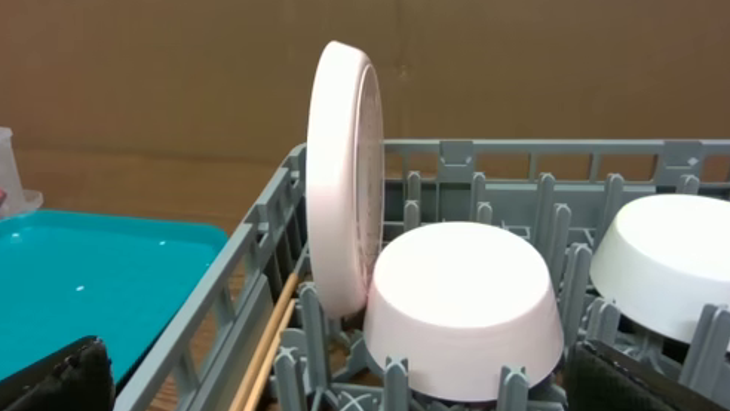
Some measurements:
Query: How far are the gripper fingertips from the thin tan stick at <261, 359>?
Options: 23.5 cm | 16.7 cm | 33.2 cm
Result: 23.5 cm
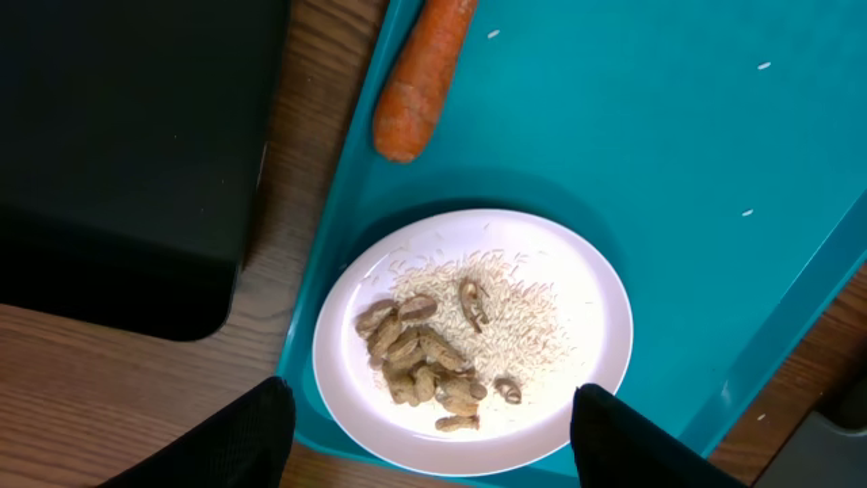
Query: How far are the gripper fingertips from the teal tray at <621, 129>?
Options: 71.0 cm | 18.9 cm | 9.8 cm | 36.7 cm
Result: 18.9 cm
